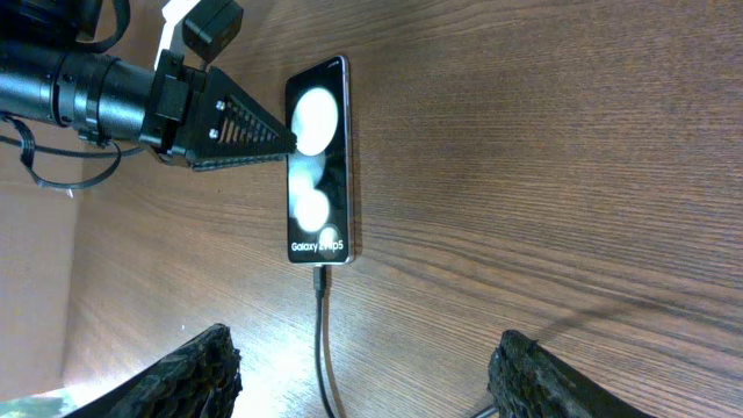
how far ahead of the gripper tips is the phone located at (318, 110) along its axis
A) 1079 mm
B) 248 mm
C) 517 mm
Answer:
B) 248 mm
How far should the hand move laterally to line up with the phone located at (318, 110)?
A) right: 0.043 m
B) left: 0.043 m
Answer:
B) left: 0.043 m
